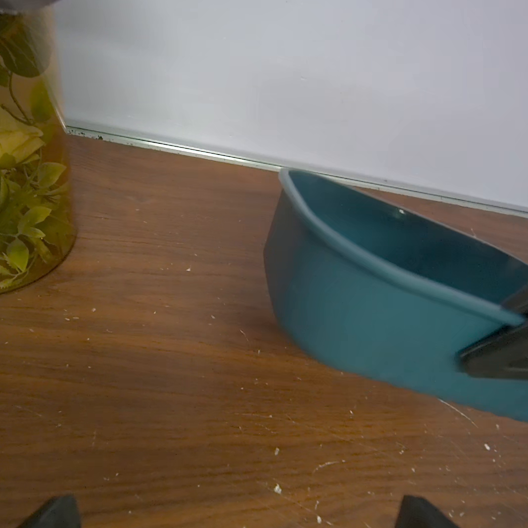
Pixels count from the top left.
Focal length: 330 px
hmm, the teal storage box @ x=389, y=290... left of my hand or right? Should be right.
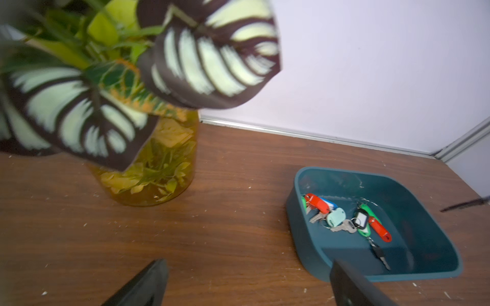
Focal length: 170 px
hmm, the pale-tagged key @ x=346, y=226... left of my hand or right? Should be right.
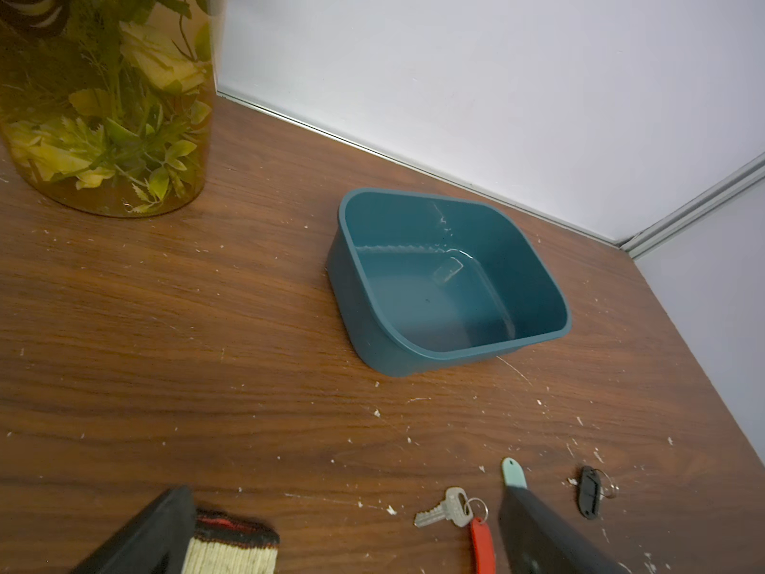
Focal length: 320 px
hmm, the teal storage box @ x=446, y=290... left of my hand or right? Should be right.
